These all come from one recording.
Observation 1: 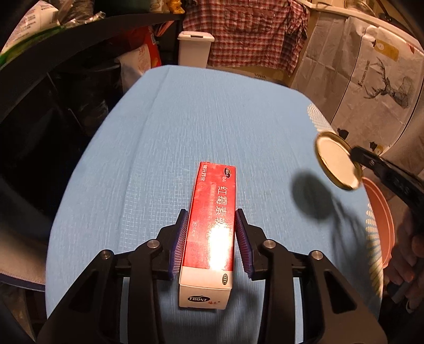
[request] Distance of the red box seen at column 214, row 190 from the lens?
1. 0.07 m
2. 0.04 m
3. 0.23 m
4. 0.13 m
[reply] 4. 0.13 m
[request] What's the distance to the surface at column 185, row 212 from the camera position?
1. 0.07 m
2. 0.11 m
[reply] 2. 0.11 m
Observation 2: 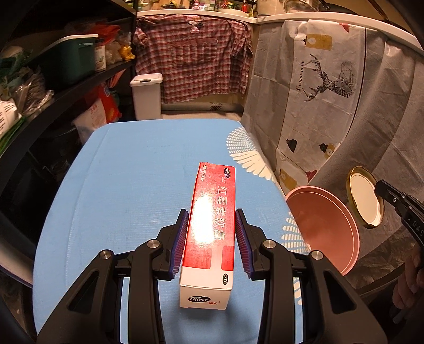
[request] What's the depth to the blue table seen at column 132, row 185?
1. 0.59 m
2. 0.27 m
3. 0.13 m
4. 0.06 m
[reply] 2. 0.27 m
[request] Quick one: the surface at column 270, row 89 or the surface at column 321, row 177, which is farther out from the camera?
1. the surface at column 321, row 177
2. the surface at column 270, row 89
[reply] 2. the surface at column 270, row 89
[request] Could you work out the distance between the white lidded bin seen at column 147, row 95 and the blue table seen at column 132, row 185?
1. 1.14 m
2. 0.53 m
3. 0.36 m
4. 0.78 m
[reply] 4. 0.78 m
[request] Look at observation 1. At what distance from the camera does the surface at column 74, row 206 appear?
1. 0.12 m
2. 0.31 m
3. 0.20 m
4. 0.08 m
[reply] 1. 0.12 m
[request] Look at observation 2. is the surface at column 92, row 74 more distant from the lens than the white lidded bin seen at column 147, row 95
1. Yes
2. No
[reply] 2. No
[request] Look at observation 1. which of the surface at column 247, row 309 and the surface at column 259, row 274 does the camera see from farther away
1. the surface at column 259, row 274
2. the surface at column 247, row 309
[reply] 2. the surface at column 247, row 309
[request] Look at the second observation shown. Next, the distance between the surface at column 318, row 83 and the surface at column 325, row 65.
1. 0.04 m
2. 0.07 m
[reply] 2. 0.07 m
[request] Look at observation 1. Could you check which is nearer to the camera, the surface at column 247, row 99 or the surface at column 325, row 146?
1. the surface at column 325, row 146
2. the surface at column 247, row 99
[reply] 1. the surface at column 325, row 146
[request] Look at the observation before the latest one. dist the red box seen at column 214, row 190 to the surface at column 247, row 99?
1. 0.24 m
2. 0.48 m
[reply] 1. 0.24 m
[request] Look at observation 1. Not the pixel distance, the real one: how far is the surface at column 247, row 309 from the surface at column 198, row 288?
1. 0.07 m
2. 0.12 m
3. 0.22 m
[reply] 1. 0.07 m
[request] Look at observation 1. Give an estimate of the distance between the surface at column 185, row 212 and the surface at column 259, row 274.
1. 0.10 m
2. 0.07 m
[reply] 2. 0.07 m
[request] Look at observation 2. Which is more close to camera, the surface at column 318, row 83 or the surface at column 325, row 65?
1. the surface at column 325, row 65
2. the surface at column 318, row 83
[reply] 1. the surface at column 325, row 65
